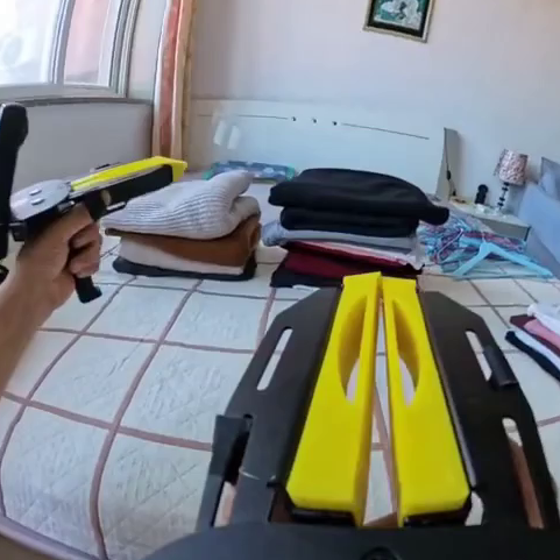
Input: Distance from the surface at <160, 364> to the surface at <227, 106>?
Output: Estimated: 2.022 meters.
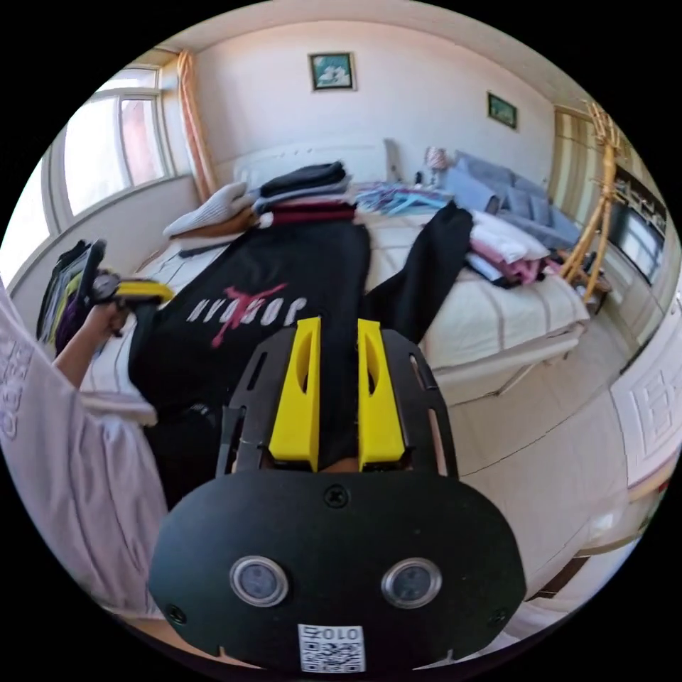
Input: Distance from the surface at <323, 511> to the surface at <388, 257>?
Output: Estimated: 0.466 meters.
